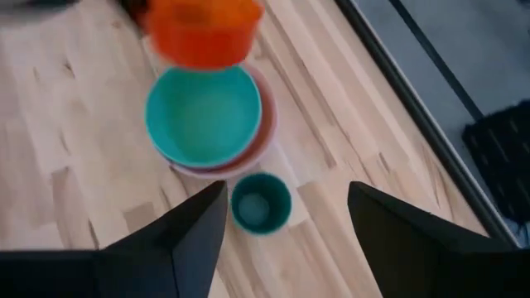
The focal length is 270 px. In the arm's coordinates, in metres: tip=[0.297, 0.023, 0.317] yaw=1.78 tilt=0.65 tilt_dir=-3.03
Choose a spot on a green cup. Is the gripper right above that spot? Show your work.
Green cup: at (260, 204)
Where the gripper would land: (256, 219)
Offset right in the picture ≈ 0.006 m
Offset up in the picture ≈ 0.023 m
Picture right, in the arm's axes = (cos(yaw), sin(yaw)) = (cos(1.78), sin(1.78)) = (-0.208, 0.978)
Picture up, in the arm's axes = (-sin(yaw), cos(yaw)) = (-0.978, -0.208)
Move = offset right · picture right + offset up · picture up = 0.006 · (-0.208, 0.978) + 0.023 · (-0.978, -0.208) = (-0.024, 0.001) m
Goal = tip + move = (0.297, 0.023) + (-0.024, 0.001) = (0.273, 0.024) m
Distance to move = √((-0.024)² + 0.001²) = 0.024 m
Lined up (within 0.02 m)? 0.024 ≥ 0.02, so no
